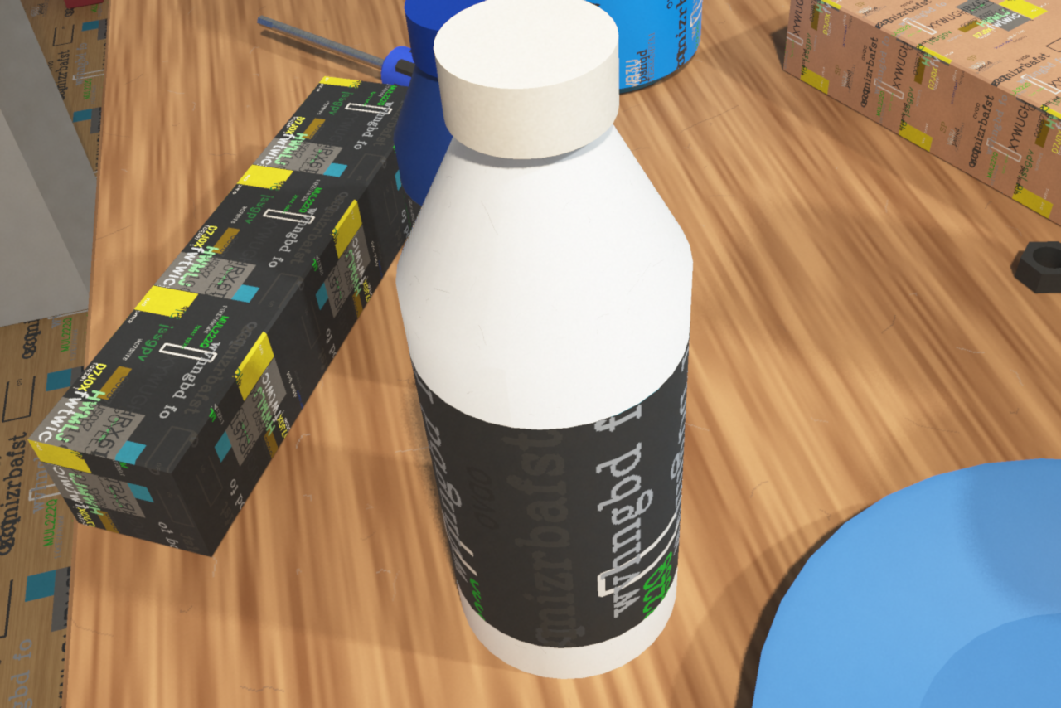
> Of pixel (517, 400) and the box seen at (235, 330), which has the smaller depth?
pixel (517, 400)
> Between the nut seen at (1041, 267) and pixel (21, 57), which is at greater depth?
pixel (21, 57)
> Distance, the bottle seen at (549, 343) to the box seen at (235, 330)? [centimeters] No need to be exact. Just the number.
15
> How far does the camera sit from the bottle seen at (549, 343)? [centimeters] No need to be exact. Just the number.
19
> Camera distance of pixel (61, 2)? [centimeters] No need to be exact. Just the number.
252
> Which has more distance from the camera: pixel (813, 683) or pixel (38, 548)?
pixel (38, 548)
> How far is pixel (568, 50) from where the picture was taken? [centimeters] No need to be exact. Just the number.
18
> Along the viewing direction, how far away is pixel (813, 614)? [centimeters] No need to be exact. Just the number.
26
